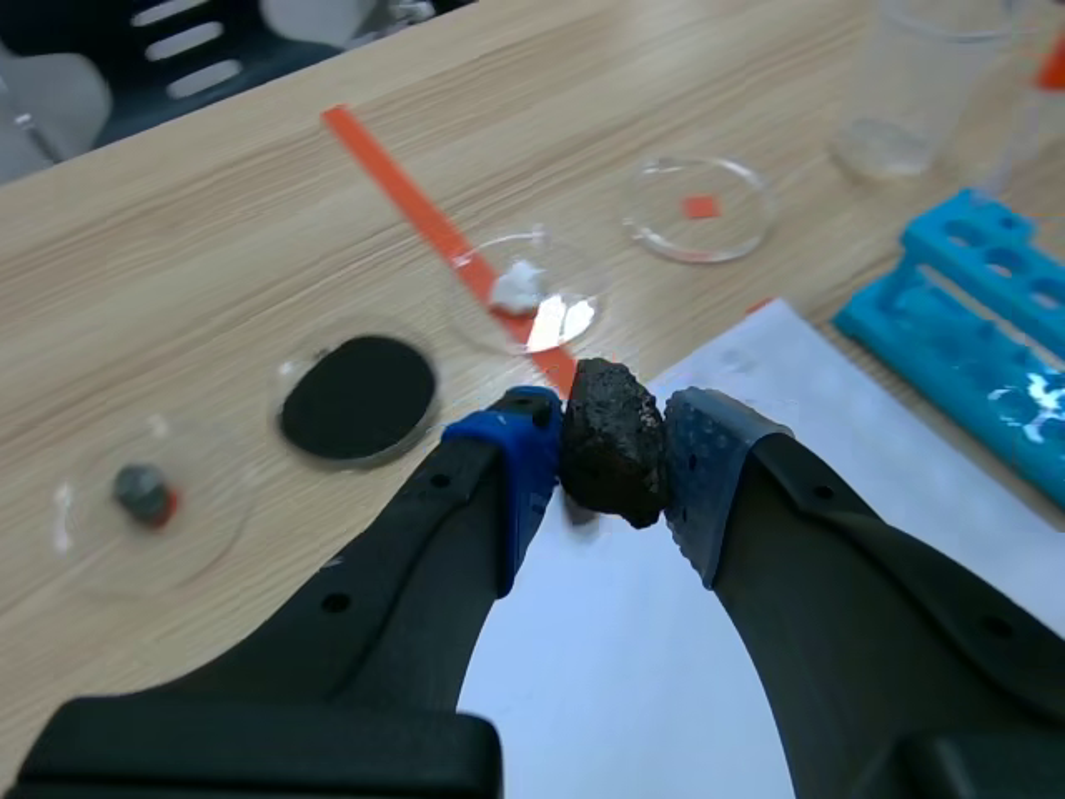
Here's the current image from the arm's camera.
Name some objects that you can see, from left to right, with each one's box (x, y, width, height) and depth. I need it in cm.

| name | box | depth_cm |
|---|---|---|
| black chair | [0, 0, 341, 146] | 88.8 |
| clear petri dish | [50, 414, 203, 182] | 32.2 |
| clear petri dish | [271, 315, 168, 154] | 34.1 |
| black powder | [280, 336, 156, 125] | 34.0 |
| red tape strip | [321, 107, 255, 291] | 41.4 |
| clear petri dish | [448, 226, 161, 129] | 37.9 |
| white paper sheet | [459, 301, 606, 498] | 26.8 |
| white chunk | [489, 260, 55, 56] | 36.1 |
| clear petri dish | [622, 156, 153, 107] | 41.1 |
| red paper piece | [682, 195, 39, 25] | 41.1 |
| clear plastic cup | [830, 0, 192, 178] | 37.6 |
| blue plastic tube rack | [835, 190, 230, 318] | 34.2 |

